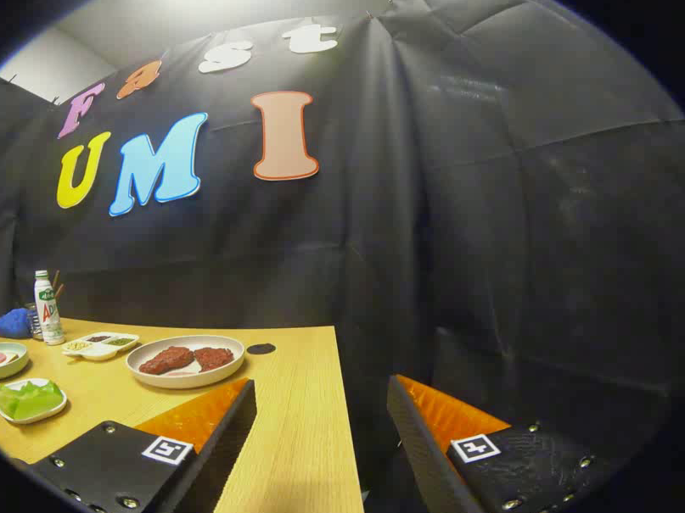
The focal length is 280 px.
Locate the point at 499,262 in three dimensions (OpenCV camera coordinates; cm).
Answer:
(35.0, 1.0, 54.9)

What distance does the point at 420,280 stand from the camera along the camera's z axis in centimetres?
64.2

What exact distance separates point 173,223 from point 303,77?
60.5 centimetres

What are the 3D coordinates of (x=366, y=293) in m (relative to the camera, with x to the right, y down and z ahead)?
(0.056, 0.099, 0.639)

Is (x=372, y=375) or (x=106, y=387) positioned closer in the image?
(x=106, y=387)

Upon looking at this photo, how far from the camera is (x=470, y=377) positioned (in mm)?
581

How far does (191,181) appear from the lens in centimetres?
69.4

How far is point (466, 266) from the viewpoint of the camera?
58.8 cm

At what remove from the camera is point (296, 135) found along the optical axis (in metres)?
0.631

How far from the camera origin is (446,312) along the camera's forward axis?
63.5cm

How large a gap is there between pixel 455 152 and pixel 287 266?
50.4 cm

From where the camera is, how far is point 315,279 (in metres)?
0.661

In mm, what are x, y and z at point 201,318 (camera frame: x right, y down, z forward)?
(-394, 195, 689)

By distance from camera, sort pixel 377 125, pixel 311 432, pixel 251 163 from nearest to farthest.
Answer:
pixel 311 432 → pixel 377 125 → pixel 251 163

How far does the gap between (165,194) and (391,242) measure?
68.1cm

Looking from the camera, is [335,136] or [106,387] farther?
[335,136]

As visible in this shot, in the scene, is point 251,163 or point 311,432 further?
point 251,163

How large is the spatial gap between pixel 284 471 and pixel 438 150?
2.216 ft

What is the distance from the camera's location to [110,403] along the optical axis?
0.222m

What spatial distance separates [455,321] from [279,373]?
0.442m

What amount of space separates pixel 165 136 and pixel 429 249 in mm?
895

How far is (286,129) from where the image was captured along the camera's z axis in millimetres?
632

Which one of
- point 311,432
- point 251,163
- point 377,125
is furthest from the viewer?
point 251,163
